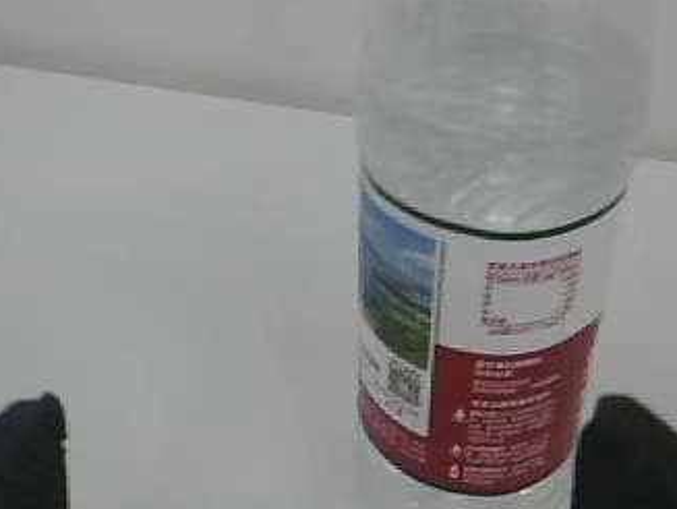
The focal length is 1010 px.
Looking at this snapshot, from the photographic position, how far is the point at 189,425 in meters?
0.340

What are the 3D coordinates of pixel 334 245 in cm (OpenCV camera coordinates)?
(-0.2, -0.4, 41.2)

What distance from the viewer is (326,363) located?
0.361 metres

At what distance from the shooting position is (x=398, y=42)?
0.215 m

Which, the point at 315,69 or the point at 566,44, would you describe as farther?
the point at 315,69

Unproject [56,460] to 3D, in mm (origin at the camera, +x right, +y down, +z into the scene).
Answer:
(-31, 23, 112)

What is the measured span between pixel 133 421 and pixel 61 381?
3.3 centimetres

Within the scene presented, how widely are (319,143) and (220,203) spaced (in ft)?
0.201

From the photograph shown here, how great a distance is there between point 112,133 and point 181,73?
59mm

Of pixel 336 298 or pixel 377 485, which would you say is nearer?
pixel 377 485

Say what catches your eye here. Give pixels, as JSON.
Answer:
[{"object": "Nongfu Spring water bottle", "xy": [495, 178]}]

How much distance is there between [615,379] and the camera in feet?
1.162

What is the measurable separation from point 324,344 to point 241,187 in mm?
104

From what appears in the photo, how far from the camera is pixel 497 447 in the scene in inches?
10.33

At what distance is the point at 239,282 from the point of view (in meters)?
0.395

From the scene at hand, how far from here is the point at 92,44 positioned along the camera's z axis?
0.519m

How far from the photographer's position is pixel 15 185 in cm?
44.5

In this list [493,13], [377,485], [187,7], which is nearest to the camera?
[493,13]
